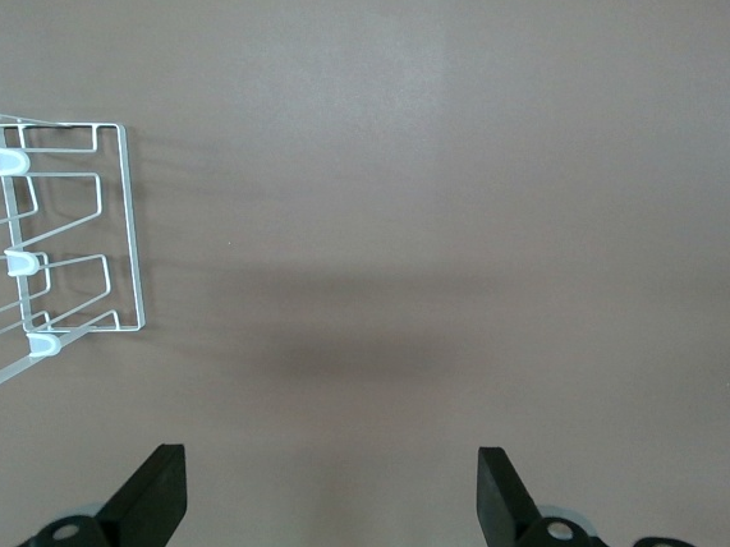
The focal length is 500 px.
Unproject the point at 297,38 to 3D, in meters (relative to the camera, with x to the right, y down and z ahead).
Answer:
(-0.069, -0.240, 0.502)

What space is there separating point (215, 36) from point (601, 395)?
591 mm

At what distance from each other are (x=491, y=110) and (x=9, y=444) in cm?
68.4

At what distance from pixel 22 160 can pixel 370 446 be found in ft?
1.51

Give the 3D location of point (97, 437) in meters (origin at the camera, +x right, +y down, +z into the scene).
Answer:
(-0.323, 0.199, 0.598)

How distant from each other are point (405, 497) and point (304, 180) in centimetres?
40.6

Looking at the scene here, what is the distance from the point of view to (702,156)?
53.0cm

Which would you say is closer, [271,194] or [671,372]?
[271,194]

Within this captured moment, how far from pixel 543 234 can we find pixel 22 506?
0.71m

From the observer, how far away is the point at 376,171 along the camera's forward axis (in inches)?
20.93

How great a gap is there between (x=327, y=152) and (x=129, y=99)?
0.702ft

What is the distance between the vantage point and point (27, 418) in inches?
23.31

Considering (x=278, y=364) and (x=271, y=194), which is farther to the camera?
(x=278, y=364)

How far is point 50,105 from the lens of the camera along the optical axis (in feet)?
1.69

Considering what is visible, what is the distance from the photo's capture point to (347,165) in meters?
0.53

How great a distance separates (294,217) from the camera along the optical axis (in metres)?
0.54

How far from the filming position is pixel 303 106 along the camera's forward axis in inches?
20.34

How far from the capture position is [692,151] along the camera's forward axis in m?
0.53

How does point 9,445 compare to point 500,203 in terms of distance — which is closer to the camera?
point 500,203

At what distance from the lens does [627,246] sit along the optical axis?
551 mm

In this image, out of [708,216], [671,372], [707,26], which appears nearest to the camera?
[707,26]

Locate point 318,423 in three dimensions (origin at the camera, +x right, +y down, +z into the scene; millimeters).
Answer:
(-55, 180, 596)

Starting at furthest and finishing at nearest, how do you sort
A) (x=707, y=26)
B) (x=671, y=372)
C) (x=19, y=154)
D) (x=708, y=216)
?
1. (x=671, y=372)
2. (x=708, y=216)
3. (x=707, y=26)
4. (x=19, y=154)
